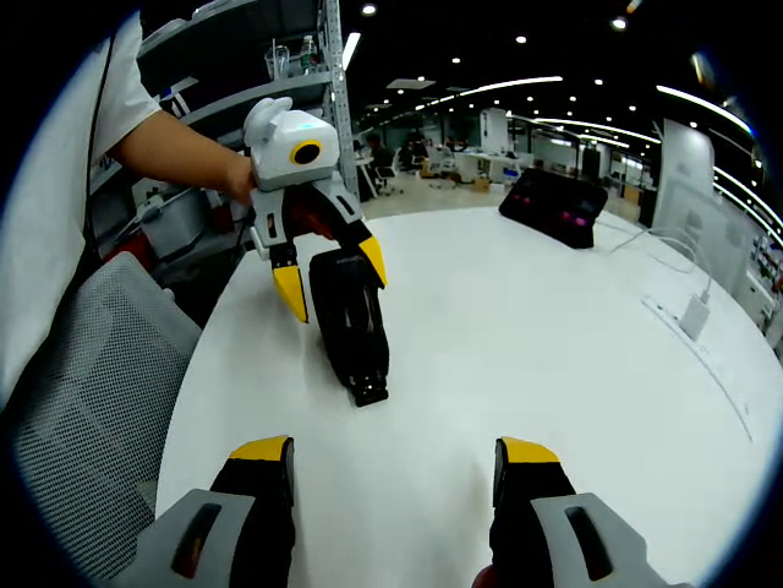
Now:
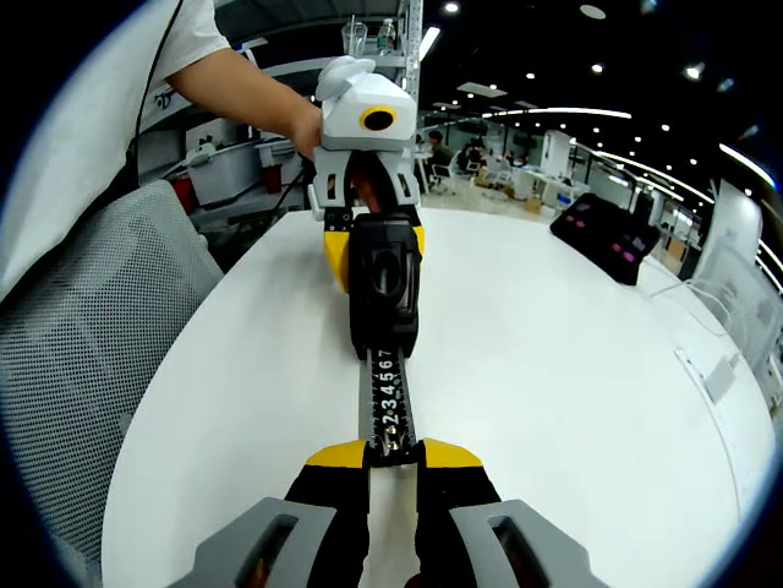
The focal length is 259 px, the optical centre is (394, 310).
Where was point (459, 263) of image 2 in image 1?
[416, 268]
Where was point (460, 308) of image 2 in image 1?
[424, 312]
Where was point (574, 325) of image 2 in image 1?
[536, 301]
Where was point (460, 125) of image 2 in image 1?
[395, 122]
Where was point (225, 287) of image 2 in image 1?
[205, 341]
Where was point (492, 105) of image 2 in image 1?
[423, 97]
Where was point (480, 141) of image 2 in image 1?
[417, 134]
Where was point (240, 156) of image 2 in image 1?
[188, 201]
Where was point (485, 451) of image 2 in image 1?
[472, 438]
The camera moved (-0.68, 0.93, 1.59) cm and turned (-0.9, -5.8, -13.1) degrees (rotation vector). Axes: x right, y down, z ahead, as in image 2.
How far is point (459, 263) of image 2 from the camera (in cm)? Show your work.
Same point in image 1: (416, 268)
Lens distortion: small
With the camera's turn undone = (416, 268) rotated by (0.9, 5.8, 13.1) degrees = (452, 272)
Disparity in y = 272 − 263 = 9 px, too small to triangulate
Depth ≈ 29.7 cm
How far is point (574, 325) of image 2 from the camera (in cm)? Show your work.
Same point in image 1: (536, 301)
Lens distortion: too large to triangulate
Depth ≈ 21.7 cm
